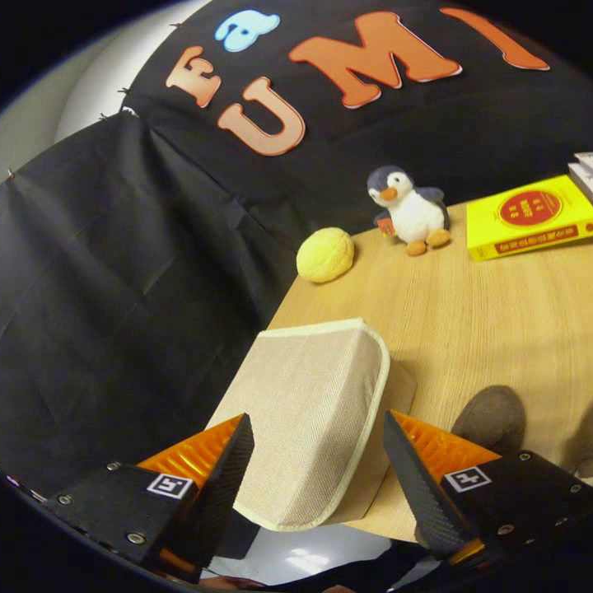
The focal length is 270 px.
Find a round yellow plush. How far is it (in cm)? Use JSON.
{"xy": [324, 254], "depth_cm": 66.3}
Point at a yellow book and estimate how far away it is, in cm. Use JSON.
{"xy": [522, 212], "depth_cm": 34.9}
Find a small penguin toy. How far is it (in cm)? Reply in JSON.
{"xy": [413, 219], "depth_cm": 52.5}
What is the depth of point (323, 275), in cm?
69.4
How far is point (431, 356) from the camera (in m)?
0.367
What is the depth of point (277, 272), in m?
1.219
